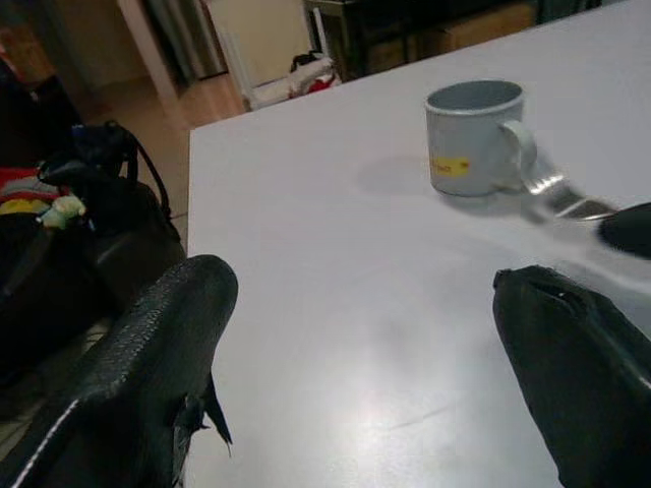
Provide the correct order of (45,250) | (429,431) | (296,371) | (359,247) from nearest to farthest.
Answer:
(429,431) < (296,371) < (359,247) < (45,250)

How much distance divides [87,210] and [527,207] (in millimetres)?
1092

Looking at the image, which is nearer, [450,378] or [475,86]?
[450,378]

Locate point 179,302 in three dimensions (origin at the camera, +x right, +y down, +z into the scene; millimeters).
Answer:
(-27, 10, 76)

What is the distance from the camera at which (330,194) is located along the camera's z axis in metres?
0.423

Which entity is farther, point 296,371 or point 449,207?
point 449,207

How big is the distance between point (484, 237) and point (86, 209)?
1069 mm

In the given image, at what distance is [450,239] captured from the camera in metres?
0.333

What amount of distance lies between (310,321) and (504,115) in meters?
0.210

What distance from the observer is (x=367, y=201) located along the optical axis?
39.9 centimetres

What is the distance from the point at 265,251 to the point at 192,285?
28.7cm

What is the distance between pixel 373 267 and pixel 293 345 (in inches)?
3.50

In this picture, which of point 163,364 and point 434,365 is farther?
point 434,365

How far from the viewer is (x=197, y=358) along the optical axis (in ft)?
0.255

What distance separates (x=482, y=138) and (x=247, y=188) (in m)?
0.257

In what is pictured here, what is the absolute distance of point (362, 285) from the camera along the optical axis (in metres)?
0.312

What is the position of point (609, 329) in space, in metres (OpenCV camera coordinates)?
(0.046, 0.014, 0.068)

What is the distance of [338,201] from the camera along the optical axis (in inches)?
16.11

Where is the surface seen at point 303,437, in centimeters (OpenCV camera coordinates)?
(-1.4, 10.4, 22.7)

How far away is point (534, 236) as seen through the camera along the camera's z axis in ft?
1.038

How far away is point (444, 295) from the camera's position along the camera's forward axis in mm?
288

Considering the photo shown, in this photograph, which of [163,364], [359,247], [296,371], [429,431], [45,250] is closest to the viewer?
[163,364]

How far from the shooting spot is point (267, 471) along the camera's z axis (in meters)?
0.216
